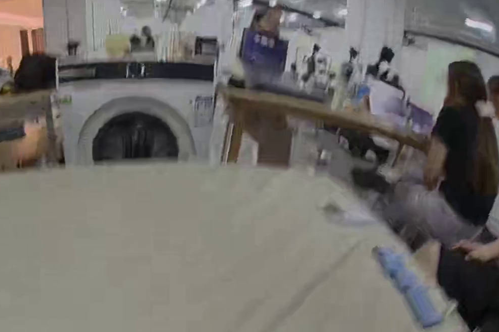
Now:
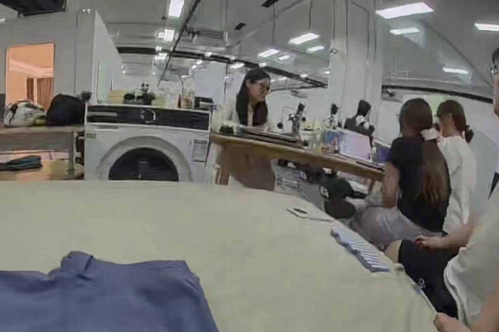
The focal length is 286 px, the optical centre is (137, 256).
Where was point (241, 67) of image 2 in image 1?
[249, 4]
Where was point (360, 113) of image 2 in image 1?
[383, 60]
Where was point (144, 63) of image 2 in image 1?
[145, 3]
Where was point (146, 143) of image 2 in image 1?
[136, 105]
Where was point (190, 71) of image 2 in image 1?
[195, 9]
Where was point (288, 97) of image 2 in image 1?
[301, 36]
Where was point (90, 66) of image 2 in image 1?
[84, 12]
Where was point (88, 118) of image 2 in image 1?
[61, 80]
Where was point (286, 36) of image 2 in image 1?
out of view
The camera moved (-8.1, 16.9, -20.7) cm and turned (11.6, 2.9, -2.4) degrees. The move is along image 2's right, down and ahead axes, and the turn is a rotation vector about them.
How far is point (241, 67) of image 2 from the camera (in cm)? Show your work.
In image 1: (249, 4)
Lens distortion: too large to triangulate
Estimated depth ~ 638.4 cm
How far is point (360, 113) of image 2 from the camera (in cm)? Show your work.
In image 1: (383, 60)
Lens distortion: too large to triangulate
Estimated depth ~ 281.7 cm
